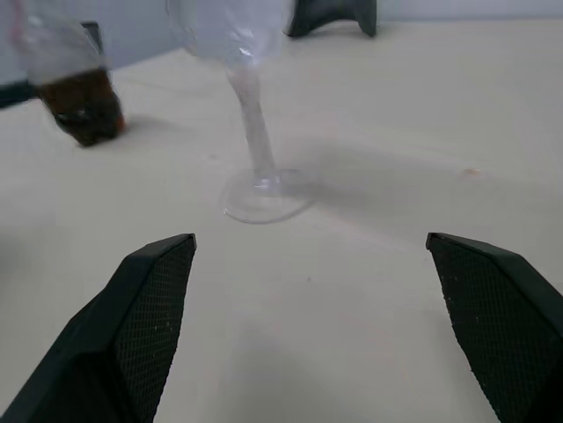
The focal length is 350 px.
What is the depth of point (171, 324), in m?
0.081
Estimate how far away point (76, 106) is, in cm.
32.8
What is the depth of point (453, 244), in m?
0.089
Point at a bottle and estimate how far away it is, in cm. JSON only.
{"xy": [67, 70], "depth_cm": 31.1}
